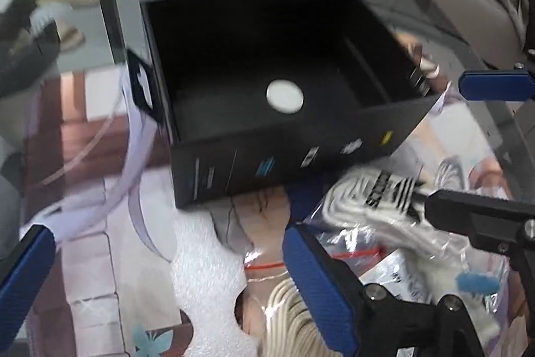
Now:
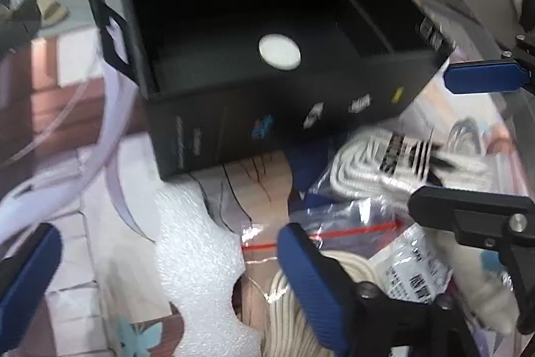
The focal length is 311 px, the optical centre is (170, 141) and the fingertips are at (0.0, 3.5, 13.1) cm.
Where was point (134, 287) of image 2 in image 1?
[150, 299]
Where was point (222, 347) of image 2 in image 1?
[225, 350]
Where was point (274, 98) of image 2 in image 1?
[278, 144]
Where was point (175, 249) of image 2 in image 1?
[188, 267]
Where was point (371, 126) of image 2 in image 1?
[363, 165]
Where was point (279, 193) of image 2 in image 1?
[278, 222]
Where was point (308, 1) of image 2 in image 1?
[312, 48]
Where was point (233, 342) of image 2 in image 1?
[234, 346]
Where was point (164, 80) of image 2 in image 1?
[183, 123]
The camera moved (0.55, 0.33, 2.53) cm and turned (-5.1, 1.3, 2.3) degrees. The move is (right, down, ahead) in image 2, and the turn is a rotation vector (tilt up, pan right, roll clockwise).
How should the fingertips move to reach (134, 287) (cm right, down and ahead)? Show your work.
Same point in image 1: (150, 299)
Lens distortion: too large to triangulate
Depth ≈ 13.4 cm
Right of the camera ≈ -1.7 cm
Down from the camera ≈ 6.8 cm
Offset = (right, down, depth) - fingertips = (-1.7, 6.8, 13.4) - (0.0, 3.5, 13.1) = (-1.7, 3.3, 0.3) cm
If I closed now, would that point be between the fingertips? no
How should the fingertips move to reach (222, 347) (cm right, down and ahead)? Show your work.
Same point in image 1: (225, 350)
Lens distortion: too large to triangulate
Depth ≈ 11.2 cm
Right of the camera ≈ 2.3 cm
Down from the camera ≈ 8.9 cm
Offset = (right, down, depth) - fingertips = (2.3, 8.9, 11.2) - (0.0, 3.5, 13.1) = (2.3, 5.4, -1.9) cm
If I closed now, would that point be between the fingertips? no
